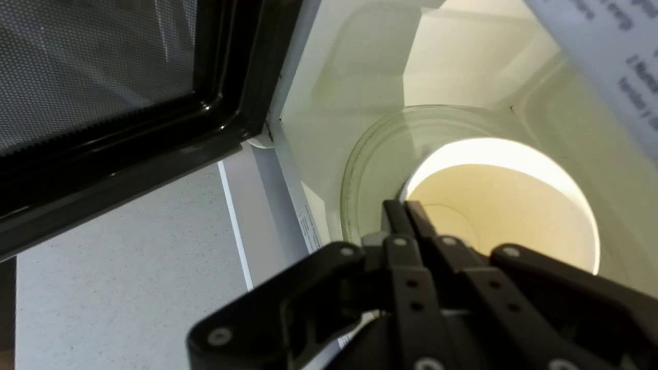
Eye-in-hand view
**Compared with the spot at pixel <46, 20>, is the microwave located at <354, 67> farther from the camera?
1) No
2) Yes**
2

